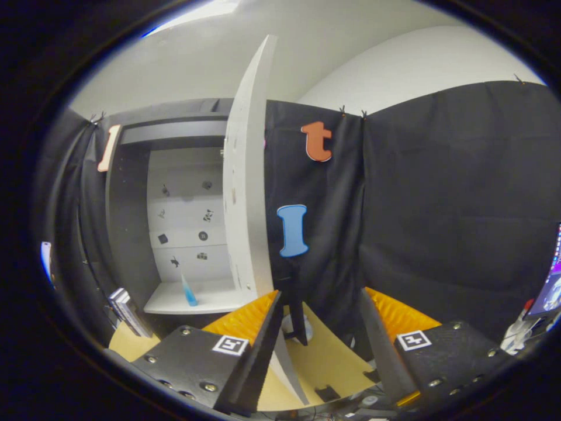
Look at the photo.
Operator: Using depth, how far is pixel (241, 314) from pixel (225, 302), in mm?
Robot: It's about 491 millimetres.
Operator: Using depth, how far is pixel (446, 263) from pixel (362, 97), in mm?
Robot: It's about 1395 millimetres.
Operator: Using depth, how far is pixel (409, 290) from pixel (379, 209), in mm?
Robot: It's about 542 millimetres.
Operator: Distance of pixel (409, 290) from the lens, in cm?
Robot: It's 71.9 centimetres away.
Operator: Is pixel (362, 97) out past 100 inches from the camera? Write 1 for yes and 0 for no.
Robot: 0
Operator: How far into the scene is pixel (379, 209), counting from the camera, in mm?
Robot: 957 millimetres.
